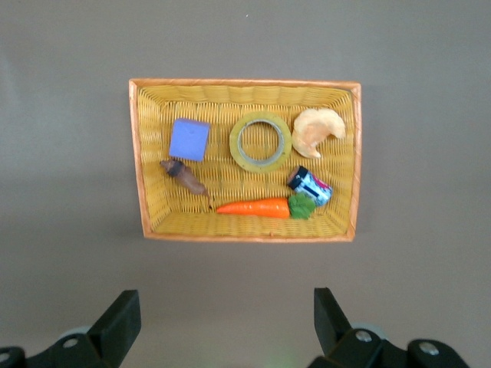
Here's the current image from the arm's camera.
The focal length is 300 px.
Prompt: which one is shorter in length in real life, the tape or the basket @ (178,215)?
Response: tape

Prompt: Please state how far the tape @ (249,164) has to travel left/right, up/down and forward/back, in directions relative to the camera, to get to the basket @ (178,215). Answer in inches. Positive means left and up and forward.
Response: 5.6, -3.8, 2.0

